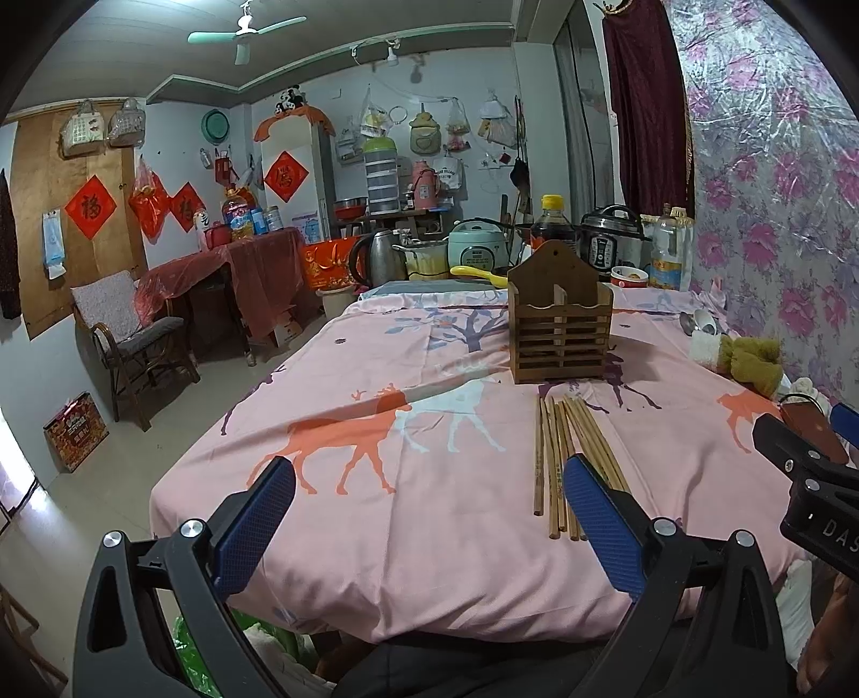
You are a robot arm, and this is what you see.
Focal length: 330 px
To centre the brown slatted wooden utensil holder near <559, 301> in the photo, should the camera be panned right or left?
right

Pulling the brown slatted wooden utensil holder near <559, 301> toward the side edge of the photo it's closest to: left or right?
right

